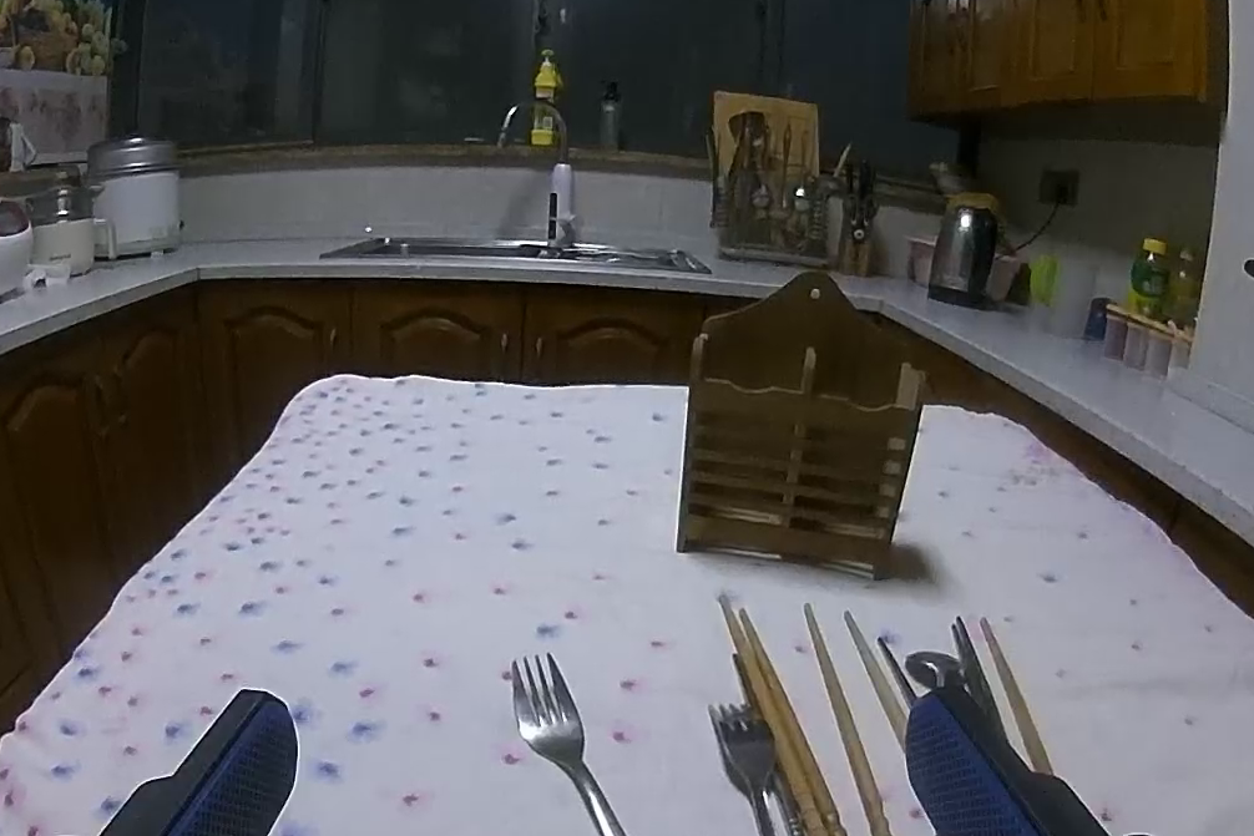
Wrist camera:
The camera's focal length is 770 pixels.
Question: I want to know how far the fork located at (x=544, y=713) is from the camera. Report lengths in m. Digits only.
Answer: 0.339

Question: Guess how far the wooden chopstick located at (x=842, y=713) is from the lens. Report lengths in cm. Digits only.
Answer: 35.3

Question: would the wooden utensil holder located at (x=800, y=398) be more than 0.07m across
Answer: Yes.

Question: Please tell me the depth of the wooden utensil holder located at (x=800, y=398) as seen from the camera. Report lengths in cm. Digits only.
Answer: 45.8

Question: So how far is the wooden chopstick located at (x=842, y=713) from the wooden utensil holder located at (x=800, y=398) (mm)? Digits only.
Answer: 196

